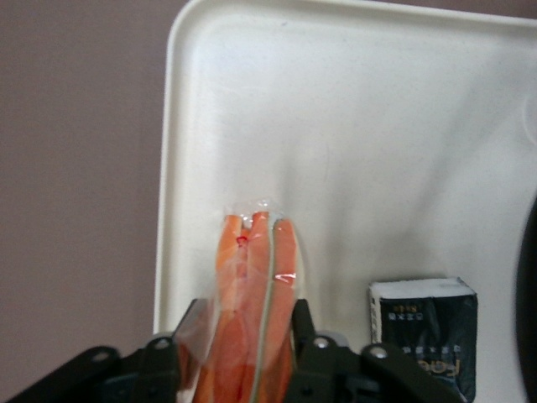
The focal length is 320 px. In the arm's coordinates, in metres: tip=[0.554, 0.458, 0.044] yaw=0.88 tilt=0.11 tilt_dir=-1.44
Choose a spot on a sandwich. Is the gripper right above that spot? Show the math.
Sandwich: pixel (256, 269)
Going straight down, the gripper lands at: (251, 313)
Gap right in the image ≈ 0.001 m
Gap up in the image ≈ 0.019 m
Image right, in the arm's axes = (cos(yaw), sin(yaw)) = (cos(0.88), sin(0.88)) = (0.637, 0.771)
Image up, in the arm's axes = (-sin(yaw), cos(yaw)) = (-0.771, 0.637)
Move = gap right × image right + gap up × image up = 0.001 × (0.637, 0.771) + 0.019 × (-0.771, 0.637) = (-0.014, 0.013) m
Goal = tip + move = (0.554, 0.458) + (-0.014, 0.013) = (0.540, 0.471) m
Length of the move = √((-0.014)² + 0.013²) = 0.019 m
Lined up (within 0.02 m)? 0.019 < 0.02, so yes
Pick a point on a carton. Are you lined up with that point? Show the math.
Carton: pixel (424, 331)
Going straight down, the gripper lands at: (251, 313)
Gap right in the image ≈ 0.090 m
Gap up in the image ≈ -0.023 m
Image right, in the arm's axes = (cos(yaw), sin(yaw)) = (cos(0.88), sin(0.88)) = (0.637, 0.771)
Image up, in the arm's axes = (-sin(yaw), cos(yaw)) = (-0.771, 0.637)
Move = gap right × image right + gap up × image up = 0.090 × (0.637, 0.771) + (-0.023) × (-0.771, 0.637) = (0.075, 0.055) m
Goal = tip + move = (0.554, 0.458) + (0.075, 0.055) = (0.629, 0.513) m
Length of the move = √(0.075² + 0.055²) = 0.093 m
Lined up (within 0.02 m)? 0.093 ≥ 0.02, so no
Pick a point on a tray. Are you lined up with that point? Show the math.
Tray: pixel (352, 127)
Going straight down, the gripper lands at: (251, 313)
Gap right in the image ≈ 0.053 m
Gap up in the image ≈ 0.087 m
Image right, in the arm's axes = (cos(yaw), sin(yaw)) = (cos(0.88), sin(0.88)) = (0.637, 0.771)
Image up, in the arm's axes = (-sin(yaw), cos(yaw)) = (-0.771, 0.637)
Move = gap right × image right + gap up × image up = 0.053 × (0.637, 0.771) + 0.087 × (-0.771, 0.637) = (-0.033, 0.096) m
Goal = tip + move = (0.554, 0.458) + (-0.033, 0.096) = (0.521, 0.554) m
Length of the move = √((-0.033)² + 0.096²) = 0.102 m
Lined up (within 0.02 m)? 0.102 ≥ 0.02, so no
